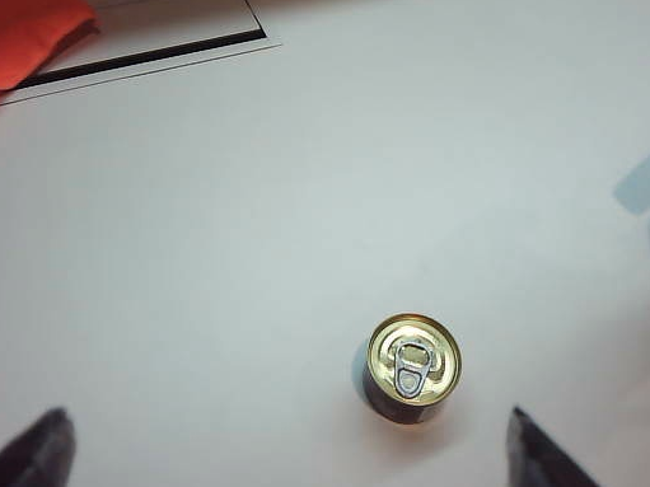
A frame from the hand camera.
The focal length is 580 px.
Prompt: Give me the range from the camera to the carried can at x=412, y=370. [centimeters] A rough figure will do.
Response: 33

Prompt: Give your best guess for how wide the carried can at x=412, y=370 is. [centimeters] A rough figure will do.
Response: 5

